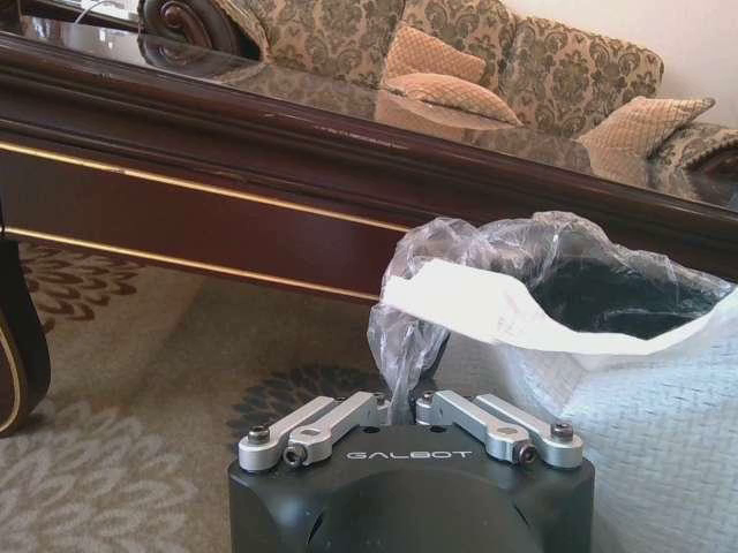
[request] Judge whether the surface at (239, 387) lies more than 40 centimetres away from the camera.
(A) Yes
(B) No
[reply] A
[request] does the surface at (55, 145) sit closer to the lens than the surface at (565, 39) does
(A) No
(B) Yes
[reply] B
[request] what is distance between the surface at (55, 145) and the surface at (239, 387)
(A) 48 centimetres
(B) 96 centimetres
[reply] A
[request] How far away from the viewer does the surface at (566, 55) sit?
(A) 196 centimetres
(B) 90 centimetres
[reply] A
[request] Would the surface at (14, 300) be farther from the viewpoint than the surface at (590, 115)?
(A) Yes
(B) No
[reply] B
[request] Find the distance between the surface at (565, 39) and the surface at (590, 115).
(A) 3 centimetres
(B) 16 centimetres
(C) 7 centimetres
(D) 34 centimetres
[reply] D
